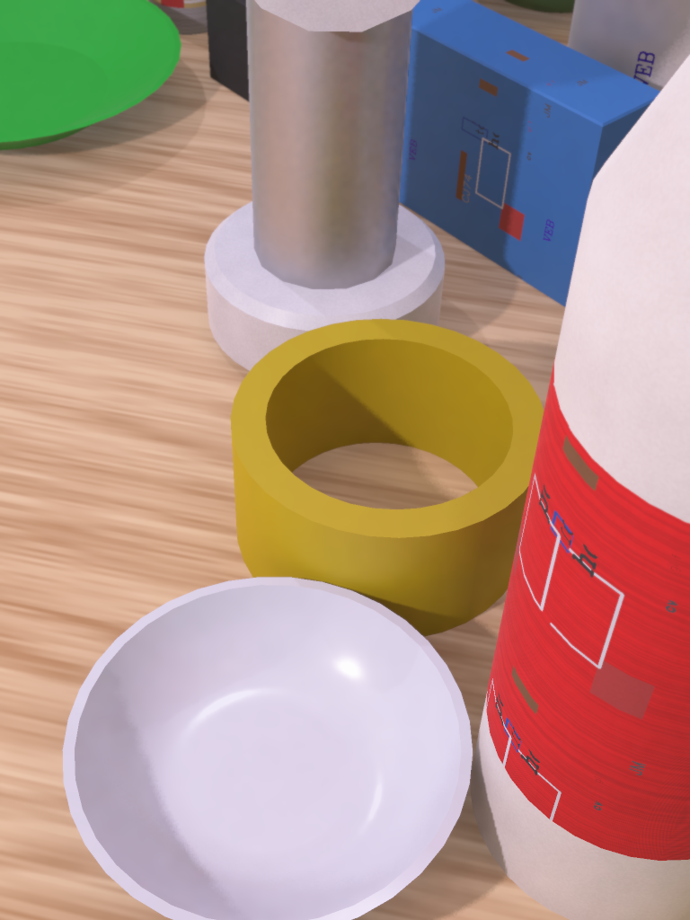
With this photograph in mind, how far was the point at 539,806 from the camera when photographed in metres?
0.278

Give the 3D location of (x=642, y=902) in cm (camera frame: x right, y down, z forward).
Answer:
(7.3, 10.8, 28.7)

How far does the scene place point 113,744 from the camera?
1.042 feet

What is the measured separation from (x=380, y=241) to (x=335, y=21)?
0.095m

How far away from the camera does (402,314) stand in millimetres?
424

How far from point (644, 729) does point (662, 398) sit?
8.3 centimetres

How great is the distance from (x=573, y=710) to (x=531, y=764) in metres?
0.031

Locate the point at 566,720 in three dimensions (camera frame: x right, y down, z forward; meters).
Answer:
(0.047, 0.056, 0.251)

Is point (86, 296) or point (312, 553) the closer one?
point (312, 553)

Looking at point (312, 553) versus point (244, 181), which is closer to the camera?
point (312, 553)

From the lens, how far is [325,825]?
0.313 metres

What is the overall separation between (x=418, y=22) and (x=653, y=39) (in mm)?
93

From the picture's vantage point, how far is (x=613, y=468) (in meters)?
0.202

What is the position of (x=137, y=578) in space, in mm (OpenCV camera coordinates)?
(-66, 38, 375)

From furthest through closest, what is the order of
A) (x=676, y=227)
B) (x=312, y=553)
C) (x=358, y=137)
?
(x=358, y=137) → (x=312, y=553) → (x=676, y=227)

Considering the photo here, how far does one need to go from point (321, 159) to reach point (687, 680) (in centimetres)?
23.0

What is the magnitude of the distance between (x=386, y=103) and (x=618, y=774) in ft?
0.756

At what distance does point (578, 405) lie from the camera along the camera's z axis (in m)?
0.206

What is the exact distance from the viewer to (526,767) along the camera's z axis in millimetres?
275

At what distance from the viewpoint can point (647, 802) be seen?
254mm

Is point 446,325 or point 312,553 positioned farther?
point 446,325

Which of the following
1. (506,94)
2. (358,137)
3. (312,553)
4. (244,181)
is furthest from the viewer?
(244,181)

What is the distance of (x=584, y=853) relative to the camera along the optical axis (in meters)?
0.278
